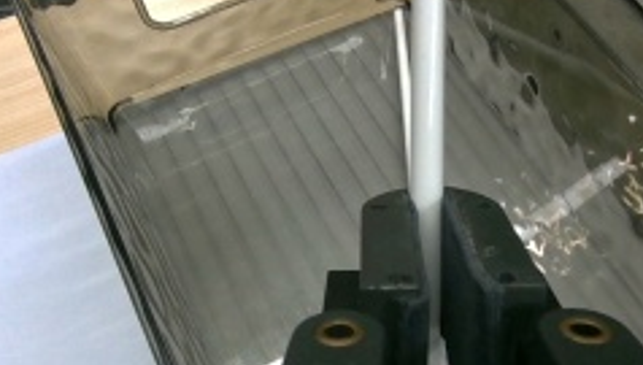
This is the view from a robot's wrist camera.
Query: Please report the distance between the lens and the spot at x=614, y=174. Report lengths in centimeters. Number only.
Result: 19.7
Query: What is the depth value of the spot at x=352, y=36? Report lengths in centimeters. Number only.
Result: 27.3
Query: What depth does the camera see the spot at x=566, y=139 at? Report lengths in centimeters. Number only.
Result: 21.5
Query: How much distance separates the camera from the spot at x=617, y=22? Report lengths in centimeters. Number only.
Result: 18.2
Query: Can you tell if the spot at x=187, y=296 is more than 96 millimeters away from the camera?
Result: yes
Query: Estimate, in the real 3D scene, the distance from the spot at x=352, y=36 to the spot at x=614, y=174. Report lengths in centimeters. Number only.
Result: 13.3
